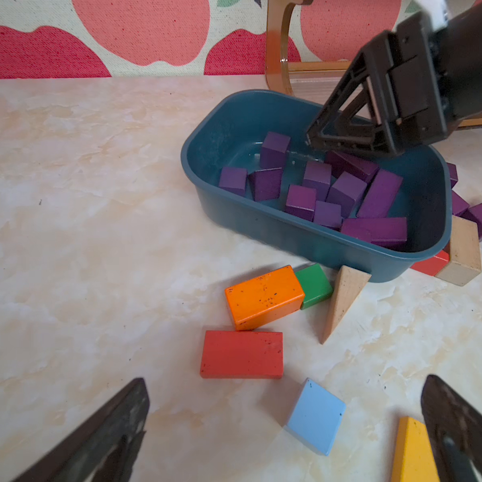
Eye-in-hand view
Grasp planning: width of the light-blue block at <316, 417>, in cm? 3.0 cm
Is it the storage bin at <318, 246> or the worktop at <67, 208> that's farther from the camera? the worktop
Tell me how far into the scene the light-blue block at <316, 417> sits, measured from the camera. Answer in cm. 17.1 cm
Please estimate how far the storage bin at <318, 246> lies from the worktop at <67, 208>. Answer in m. 0.256 m
